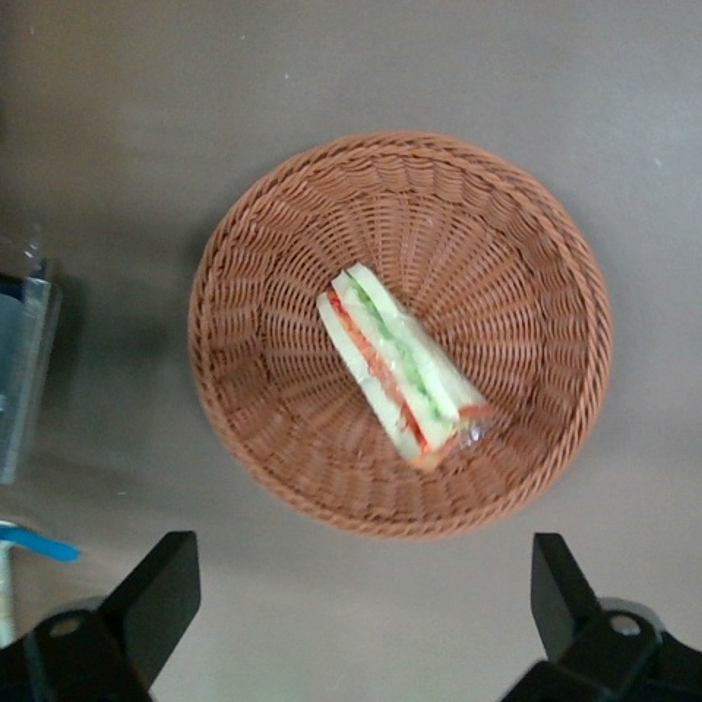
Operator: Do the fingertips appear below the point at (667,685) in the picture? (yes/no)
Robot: No.
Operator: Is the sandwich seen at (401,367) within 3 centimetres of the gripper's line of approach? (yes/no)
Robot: Yes
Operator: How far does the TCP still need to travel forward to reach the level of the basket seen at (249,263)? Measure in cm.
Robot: Roughly 25.7 centimetres.
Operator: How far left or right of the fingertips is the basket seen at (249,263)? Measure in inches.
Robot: Just about 4.0 inches left.
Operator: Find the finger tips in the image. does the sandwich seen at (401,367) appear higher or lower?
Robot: The sandwich seen at (401,367) is higher in the image.
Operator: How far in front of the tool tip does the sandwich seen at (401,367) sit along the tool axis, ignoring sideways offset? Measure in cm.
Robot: The sandwich seen at (401,367): 19.8 centimetres.
